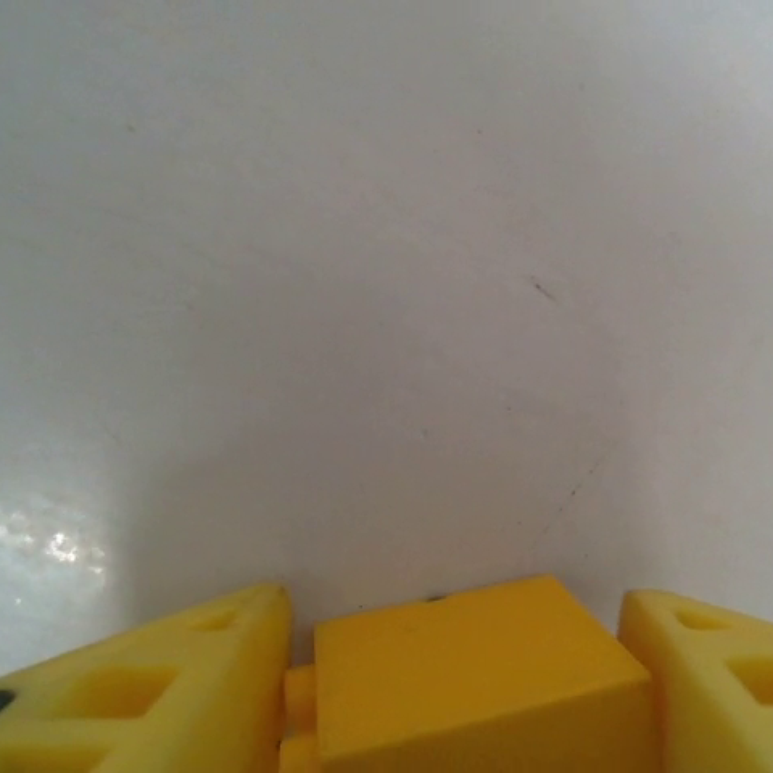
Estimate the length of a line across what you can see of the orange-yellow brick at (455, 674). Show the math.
True size ≈ 4.0 cm
Edge pixels: (314, 674), (646, 674)
Size in the image = 646 − 314 = 332 px
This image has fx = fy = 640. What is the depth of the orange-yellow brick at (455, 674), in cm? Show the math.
Depth = focal length × true size ÷ size in the image = 640 × 4.0 ÷ 332 = 7.7 cm
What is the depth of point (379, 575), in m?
0.097
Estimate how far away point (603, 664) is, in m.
0.074
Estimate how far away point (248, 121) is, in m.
0.087
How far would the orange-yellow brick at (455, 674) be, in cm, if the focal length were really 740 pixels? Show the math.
Depth = focal length × true size ÷ size in the image = 740 × 4.0 ÷ 332 = 8.9 cm
